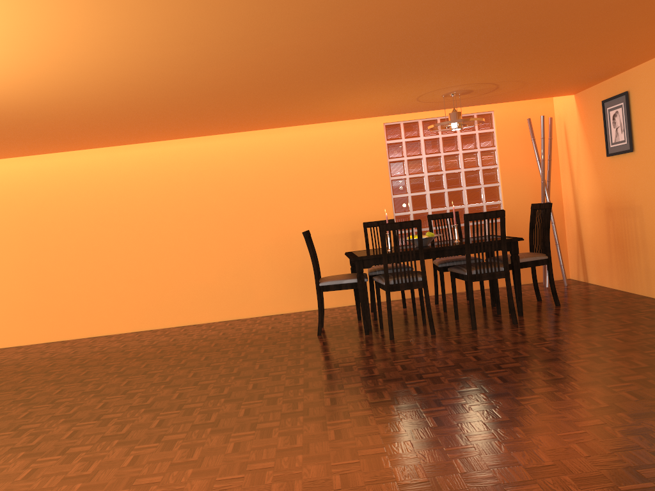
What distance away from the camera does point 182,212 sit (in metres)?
5.43

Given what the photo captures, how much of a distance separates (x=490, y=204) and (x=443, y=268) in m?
1.25

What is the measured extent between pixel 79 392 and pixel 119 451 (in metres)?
1.20

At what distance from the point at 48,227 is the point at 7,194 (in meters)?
0.49

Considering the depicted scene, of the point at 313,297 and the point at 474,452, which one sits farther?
the point at 313,297

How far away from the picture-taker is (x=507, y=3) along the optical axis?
244cm

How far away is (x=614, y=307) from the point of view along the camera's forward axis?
4.10 metres

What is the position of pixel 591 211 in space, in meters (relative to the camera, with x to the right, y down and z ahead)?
(2.34, -0.30, 5.03)

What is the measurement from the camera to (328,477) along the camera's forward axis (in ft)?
6.43

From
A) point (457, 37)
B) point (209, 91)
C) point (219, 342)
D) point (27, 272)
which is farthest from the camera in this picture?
point (27, 272)

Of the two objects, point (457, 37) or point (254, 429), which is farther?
point (457, 37)

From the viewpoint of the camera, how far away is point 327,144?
17.9 ft

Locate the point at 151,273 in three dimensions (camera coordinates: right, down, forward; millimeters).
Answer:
(-1691, 273, 5444)

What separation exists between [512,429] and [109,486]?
5.02 feet

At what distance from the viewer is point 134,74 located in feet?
9.33

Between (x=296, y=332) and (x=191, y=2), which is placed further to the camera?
(x=296, y=332)

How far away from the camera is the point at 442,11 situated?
2447 mm

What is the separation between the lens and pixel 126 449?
2.44m

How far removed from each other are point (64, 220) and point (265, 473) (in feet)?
13.7

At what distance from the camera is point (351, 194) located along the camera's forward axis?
18.0 ft

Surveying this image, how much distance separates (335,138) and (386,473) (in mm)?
3940

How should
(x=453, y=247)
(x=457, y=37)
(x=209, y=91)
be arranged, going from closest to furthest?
1. (x=457, y=37)
2. (x=209, y=91)
3. (x=453, y=247)

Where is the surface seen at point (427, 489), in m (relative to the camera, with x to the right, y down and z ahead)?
(0.32, 0.78, 1.80)
